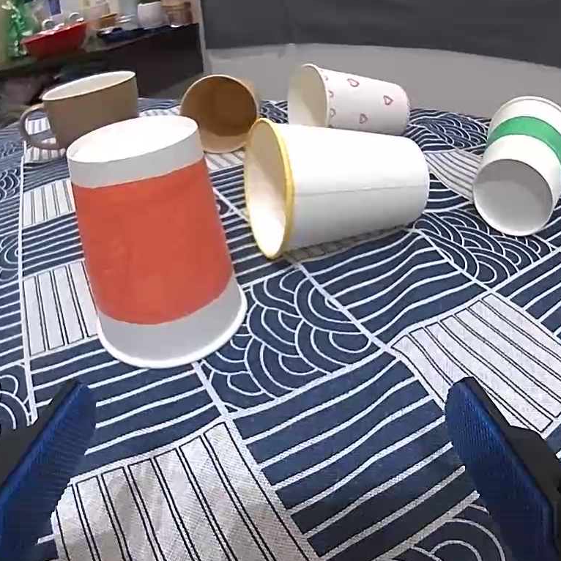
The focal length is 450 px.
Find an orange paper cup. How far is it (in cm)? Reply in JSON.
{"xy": [165, 292], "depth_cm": 17.4}
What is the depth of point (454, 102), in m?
0.906
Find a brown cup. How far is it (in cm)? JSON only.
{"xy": [223, 104], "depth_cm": 39.7}
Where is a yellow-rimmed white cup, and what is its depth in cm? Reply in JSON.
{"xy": [316, 187], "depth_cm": 21.1}
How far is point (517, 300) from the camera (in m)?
0.203
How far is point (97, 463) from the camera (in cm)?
14.7
